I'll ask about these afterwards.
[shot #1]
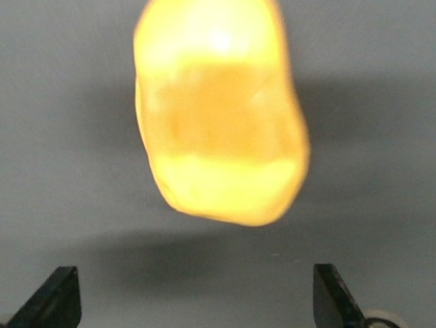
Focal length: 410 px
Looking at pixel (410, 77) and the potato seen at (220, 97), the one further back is pixel (410, 77).
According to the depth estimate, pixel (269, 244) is 7.5 in from the camera.
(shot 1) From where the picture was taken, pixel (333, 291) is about 5.1 in away.
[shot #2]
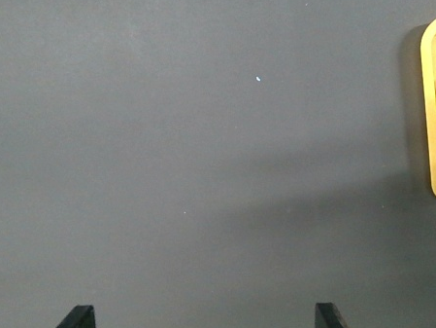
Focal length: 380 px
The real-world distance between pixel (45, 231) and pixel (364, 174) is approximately 19.5 in.
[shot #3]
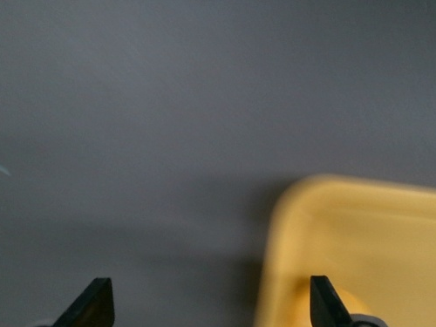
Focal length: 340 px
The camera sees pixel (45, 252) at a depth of 10.5 in.
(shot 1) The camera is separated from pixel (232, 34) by 5.0 in.
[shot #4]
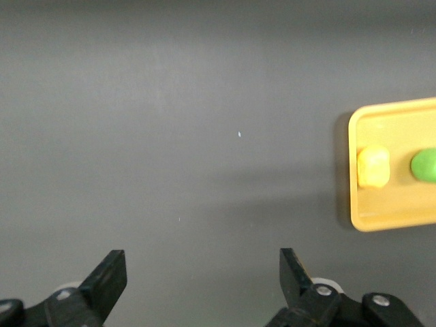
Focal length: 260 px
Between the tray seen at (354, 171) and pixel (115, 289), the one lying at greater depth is the tray seen at (354, 171).
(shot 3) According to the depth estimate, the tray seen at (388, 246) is 9.9 in from the camera.
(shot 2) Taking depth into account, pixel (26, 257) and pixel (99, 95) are 11.2 in apart.
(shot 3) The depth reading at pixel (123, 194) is 10.2 in.
